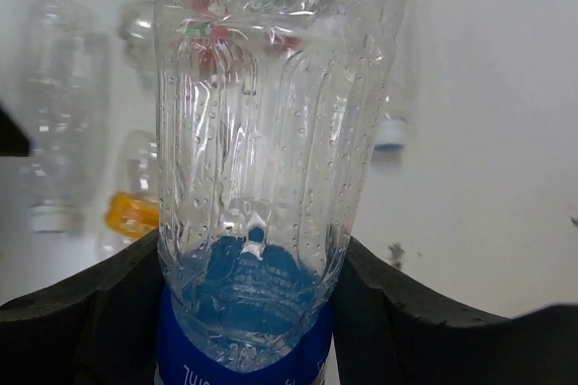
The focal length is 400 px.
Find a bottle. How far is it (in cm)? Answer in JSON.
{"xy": [66, 72], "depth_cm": 39.5}
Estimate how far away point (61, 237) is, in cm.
36.6
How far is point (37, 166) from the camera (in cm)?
37.9
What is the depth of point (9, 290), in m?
0.359
